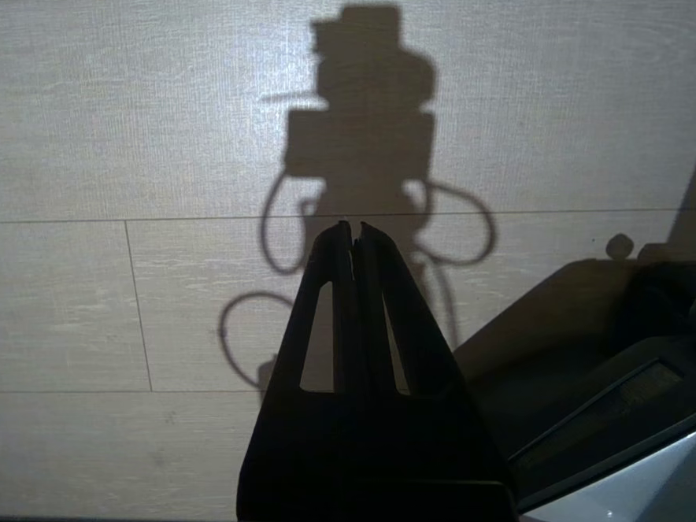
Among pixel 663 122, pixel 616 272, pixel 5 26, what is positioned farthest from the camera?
pixel 616 272

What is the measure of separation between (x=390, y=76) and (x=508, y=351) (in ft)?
0.99

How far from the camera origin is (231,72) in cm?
43.8

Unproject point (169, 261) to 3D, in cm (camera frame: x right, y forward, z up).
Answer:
(-17.5, 49.0, 0.0)

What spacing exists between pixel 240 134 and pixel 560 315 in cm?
36.5

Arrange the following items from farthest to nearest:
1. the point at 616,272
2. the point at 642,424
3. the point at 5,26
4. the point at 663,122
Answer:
the point at 616,272 > the point at 663,122 > the point at 5,26 > the point at 642,424

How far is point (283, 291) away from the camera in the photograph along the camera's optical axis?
0.51 m

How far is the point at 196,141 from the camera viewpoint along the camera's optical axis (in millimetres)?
455

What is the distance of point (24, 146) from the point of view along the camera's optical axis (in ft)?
1.46

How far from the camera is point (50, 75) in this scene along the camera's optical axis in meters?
0.43

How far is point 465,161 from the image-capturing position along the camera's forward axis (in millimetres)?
478

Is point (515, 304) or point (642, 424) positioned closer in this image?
point (642, 424)

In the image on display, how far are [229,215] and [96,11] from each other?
0.21 meters

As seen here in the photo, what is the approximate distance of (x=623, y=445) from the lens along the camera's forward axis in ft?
1.02

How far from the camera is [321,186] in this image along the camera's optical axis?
1.565 ft

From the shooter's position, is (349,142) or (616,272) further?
(616,272)

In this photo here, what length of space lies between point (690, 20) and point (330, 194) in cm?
33.5

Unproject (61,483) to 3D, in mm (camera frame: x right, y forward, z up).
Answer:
(-342, 578, -266)

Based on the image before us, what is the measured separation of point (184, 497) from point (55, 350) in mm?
232

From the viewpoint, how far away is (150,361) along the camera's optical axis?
1.724 feet

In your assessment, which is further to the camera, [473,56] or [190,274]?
[190,274]

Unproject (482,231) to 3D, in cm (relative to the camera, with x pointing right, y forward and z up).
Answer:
(12.8, 50.2, 2.8)

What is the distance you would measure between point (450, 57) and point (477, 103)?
46mm
